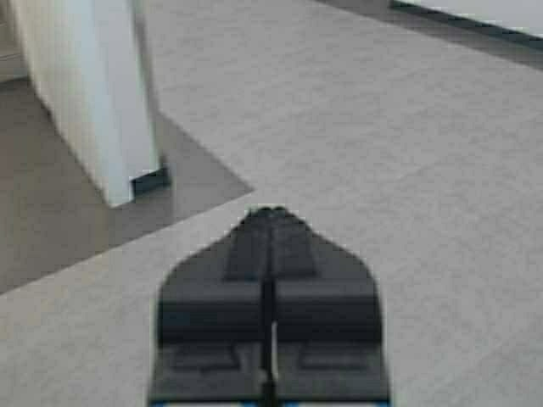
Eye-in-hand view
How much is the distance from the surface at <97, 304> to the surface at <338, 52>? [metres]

Approx. 2.24 m

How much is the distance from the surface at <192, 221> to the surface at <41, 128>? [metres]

Approx. 1.19 m

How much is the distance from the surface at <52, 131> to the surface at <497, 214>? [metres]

Approx. 2.04 m

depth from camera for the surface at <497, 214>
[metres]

Approx. 1.93 m

